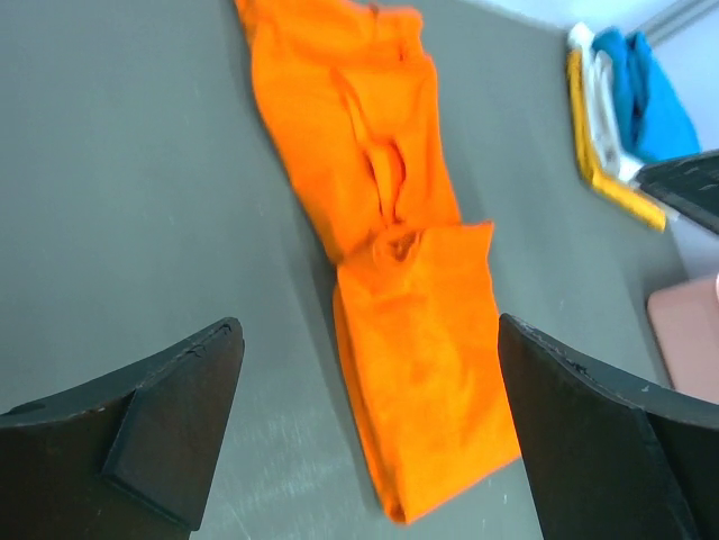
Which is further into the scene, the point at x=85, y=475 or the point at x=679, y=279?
That's the point at x=679, y=279.
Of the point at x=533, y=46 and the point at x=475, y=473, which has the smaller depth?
The point at x=475, y=473, by the look of it.
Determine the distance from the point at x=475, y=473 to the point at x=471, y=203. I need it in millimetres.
Looks like 238 mm.
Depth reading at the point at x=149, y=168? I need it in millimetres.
Roughly 263 mm.
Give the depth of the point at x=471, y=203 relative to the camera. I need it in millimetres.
Its depth is about 420 mm.
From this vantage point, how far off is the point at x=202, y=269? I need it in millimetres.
It's about 266 mm away.
